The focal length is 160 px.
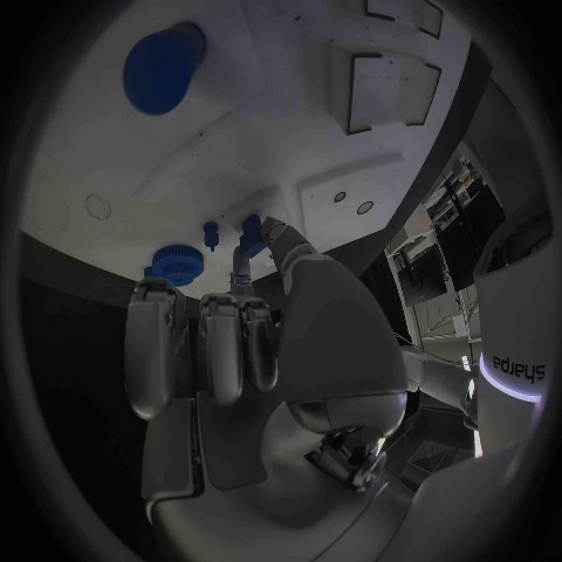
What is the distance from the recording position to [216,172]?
9.6 cm

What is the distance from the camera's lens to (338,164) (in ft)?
0.381

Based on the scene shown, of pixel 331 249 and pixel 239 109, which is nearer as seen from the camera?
pixel 239 109

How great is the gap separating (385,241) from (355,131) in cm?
34.7

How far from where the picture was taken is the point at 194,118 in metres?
0.053

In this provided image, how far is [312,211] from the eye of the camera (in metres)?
0.153

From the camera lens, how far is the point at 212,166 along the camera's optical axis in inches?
3.59

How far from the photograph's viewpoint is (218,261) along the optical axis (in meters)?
0.202

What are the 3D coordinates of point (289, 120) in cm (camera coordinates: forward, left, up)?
(7.8, -0.8, 8.0)

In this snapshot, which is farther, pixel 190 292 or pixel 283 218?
pixel 190 292

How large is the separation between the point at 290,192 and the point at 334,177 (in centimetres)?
4.0

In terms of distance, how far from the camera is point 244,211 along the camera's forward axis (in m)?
0.128

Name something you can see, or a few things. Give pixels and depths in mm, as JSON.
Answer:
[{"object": "blue disc", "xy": [176, 265], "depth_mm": 148}, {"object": "small blue peg", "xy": [211, 234], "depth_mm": 135}]

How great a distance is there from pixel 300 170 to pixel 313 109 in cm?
4.4

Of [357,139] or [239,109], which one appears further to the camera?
[357,139]

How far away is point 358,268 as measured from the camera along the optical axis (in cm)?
47.9

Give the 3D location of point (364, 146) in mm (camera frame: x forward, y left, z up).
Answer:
(103, -74, 91)

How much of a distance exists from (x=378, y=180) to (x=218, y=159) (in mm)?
152
